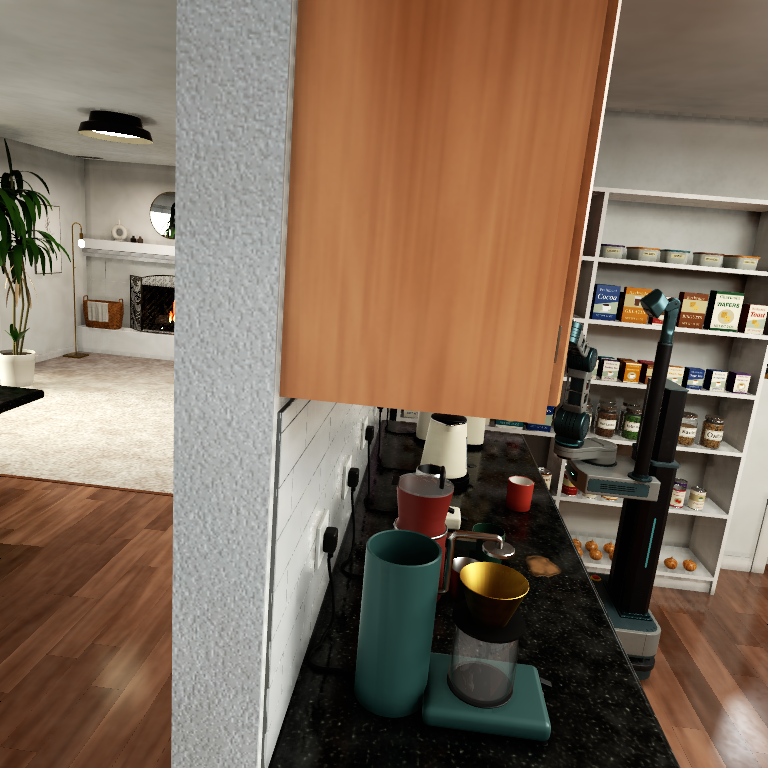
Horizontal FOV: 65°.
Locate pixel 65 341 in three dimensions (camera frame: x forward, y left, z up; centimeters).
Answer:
(755.9, 402.7, 53.7)

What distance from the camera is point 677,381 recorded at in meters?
2.992

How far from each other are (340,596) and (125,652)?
1.564m

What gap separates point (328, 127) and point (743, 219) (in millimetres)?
3157

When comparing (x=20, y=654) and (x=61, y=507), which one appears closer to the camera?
(x=20, y=654)

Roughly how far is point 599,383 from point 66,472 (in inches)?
135.39

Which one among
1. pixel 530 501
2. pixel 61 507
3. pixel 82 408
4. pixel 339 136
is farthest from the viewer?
pixel 82 408

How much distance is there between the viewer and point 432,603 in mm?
954

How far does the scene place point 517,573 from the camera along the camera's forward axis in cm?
99.9

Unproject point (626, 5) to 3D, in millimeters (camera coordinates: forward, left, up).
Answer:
(1808, -733, 1145)

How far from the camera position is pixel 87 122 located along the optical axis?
13.789ft

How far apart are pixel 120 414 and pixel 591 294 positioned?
13.892ft

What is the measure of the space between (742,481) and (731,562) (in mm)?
497

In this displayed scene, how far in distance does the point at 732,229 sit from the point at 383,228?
3101mm

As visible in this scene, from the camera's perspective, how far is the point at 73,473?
4.028 m

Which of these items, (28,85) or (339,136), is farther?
(28,85)

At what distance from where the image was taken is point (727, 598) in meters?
3.177

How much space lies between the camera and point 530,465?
87.62 inches

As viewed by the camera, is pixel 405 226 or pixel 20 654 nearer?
pixel 405 226

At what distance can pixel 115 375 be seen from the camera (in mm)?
6741

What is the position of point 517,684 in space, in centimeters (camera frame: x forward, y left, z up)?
(102.1, -22.8, -51.3)

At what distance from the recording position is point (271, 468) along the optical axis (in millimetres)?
730

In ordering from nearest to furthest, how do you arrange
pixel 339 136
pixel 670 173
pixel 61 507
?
pixel 339 136
pixel 670 173
pixel 61 507
